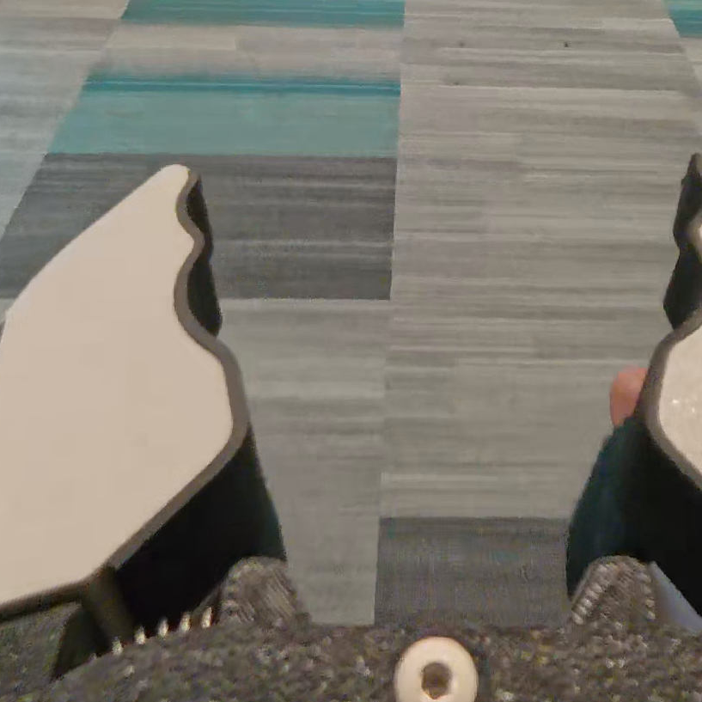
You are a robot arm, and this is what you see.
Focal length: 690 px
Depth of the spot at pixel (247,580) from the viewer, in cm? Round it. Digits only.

7

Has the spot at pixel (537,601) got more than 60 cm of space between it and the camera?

Yes.

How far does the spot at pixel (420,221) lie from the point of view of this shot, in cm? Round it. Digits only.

167

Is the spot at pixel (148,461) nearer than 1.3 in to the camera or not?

No.

